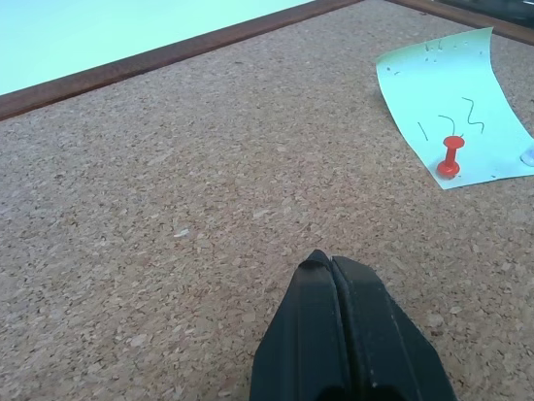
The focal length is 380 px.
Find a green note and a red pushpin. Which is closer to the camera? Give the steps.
Green note: at (463, 108), depth: about 16.8 cm
Red pushpin: at (450, 158), depth: about 13.4 cm
Comparison: 13.4 < 16.8
Closer to the camera: red pushpin
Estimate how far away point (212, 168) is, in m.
0.139
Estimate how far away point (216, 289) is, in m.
0.105
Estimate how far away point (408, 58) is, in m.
0.174
